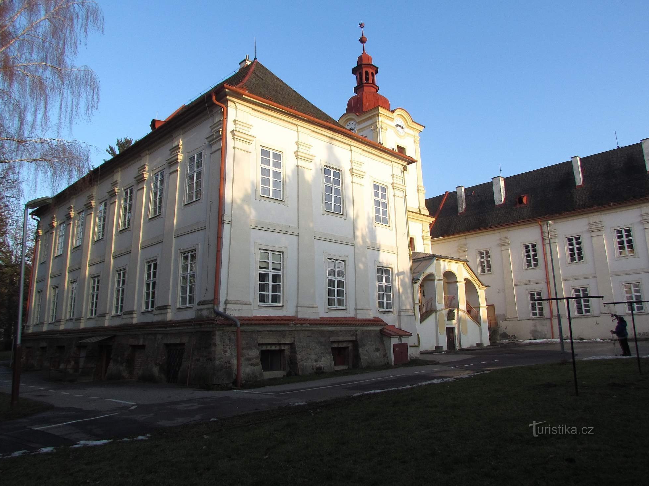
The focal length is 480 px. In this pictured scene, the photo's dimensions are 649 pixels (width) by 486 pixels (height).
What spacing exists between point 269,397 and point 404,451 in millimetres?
6253

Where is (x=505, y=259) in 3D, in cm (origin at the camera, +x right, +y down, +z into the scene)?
(1480, 131, 3881)

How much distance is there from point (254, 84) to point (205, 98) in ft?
9.37

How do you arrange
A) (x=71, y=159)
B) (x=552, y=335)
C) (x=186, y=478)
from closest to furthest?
1. (x=186, y=478)
2. (x=71, y=159)
3. (x=552, y=335)

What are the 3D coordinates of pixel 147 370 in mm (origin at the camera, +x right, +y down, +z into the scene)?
(-6488, 4677, 17516)

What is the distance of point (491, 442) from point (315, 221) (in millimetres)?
13793

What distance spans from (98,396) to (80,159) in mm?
6634

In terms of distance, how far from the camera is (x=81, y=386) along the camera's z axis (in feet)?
56.8

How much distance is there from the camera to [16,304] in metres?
52.2

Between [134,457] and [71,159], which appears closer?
[134,457]

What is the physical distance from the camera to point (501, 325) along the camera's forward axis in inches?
1505

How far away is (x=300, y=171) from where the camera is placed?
19174 mm

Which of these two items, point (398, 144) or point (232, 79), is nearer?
point (232, 79)

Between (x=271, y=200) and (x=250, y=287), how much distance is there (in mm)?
3507

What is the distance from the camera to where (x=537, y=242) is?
37.2 meters

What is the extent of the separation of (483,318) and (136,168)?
2364 centimetres

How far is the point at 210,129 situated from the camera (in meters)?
17.5

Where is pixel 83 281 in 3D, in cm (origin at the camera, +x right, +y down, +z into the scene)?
(-1279, 204, 2531)

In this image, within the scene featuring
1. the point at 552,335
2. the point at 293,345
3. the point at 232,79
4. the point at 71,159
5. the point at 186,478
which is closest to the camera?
the point at 186,478

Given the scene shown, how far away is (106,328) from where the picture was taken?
70.4 feet

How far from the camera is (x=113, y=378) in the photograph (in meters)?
19.4

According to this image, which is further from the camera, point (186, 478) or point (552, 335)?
point (552, 335)

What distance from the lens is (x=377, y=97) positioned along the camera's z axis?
3593cm
